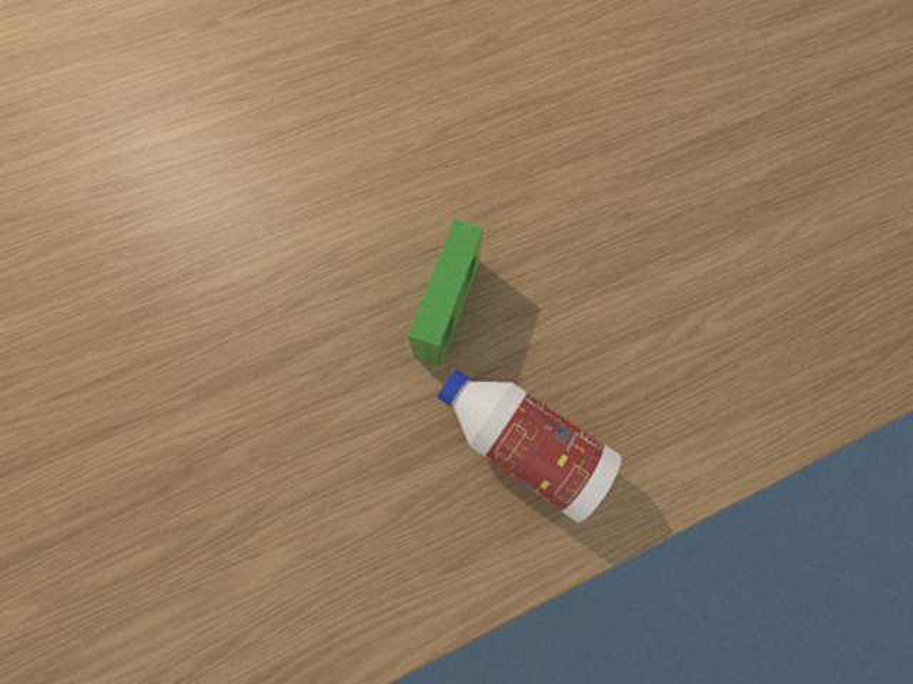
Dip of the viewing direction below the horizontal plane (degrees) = 72
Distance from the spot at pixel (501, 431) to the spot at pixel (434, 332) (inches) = 4
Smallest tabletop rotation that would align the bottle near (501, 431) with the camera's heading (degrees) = 56
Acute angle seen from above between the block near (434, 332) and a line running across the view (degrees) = 71
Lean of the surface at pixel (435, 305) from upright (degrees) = 90
